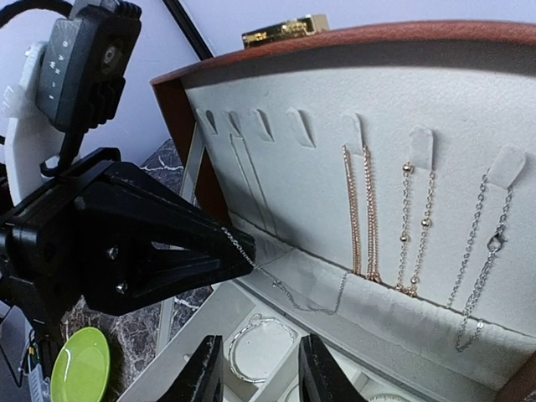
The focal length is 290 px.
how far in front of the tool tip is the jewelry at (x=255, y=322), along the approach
123 millimeters
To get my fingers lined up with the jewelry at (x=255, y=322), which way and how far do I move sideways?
5 millimeters left
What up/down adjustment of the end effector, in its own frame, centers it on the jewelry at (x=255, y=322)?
130 millimeters down
